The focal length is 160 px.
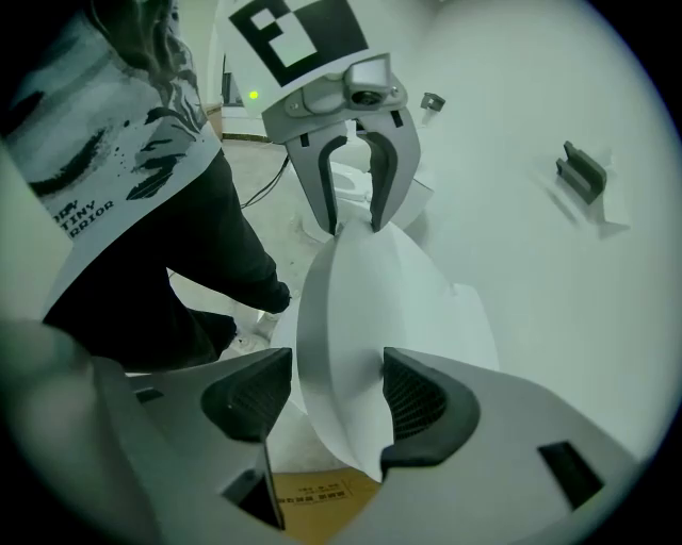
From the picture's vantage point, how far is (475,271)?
1.957ft

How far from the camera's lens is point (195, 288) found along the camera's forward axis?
2.349 feet

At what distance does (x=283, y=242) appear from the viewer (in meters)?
1.02

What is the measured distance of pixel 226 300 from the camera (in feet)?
2.42

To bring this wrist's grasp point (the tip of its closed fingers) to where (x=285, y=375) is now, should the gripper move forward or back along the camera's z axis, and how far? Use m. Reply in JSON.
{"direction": "back", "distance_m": 0.027}

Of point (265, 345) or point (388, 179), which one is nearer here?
point (388, 179)

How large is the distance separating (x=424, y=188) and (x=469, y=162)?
348 millimetres

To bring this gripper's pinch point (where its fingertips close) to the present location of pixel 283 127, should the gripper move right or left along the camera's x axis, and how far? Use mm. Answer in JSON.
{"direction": "left", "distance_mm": 35}

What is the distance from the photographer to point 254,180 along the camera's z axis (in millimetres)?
1297

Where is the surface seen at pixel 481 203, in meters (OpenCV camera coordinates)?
(0.658, -0.305, 0.584)

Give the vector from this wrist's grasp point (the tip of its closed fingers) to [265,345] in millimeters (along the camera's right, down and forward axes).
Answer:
(-321, 286, 538)

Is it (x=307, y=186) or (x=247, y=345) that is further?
(x=247, y=345)

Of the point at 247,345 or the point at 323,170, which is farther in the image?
the point at 247,345

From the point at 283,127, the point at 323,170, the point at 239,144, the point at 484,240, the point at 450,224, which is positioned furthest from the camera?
the point at 239,144

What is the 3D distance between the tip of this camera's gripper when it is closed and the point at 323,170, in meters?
0.14

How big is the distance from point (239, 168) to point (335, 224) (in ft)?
6.11

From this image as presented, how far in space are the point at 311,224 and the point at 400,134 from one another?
3.203 feet

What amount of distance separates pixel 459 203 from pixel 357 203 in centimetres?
54.9

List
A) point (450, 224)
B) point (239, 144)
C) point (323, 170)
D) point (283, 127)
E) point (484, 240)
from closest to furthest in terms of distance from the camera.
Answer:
point (283, 127)
point (323, 170)
point (484, 240)
point (450, 224)
point (239, 144)

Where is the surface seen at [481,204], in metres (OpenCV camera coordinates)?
(0.656, -0.299, 0.583)

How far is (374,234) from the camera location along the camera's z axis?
6.49 inches

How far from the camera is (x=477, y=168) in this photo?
23.04 inches

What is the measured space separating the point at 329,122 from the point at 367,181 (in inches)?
35.77

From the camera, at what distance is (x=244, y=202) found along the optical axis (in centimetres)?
113.8

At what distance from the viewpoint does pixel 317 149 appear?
10.9cm

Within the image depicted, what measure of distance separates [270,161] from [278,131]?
6.292ft

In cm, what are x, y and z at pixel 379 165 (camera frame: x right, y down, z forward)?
(3.8, -9.9, 13.8)
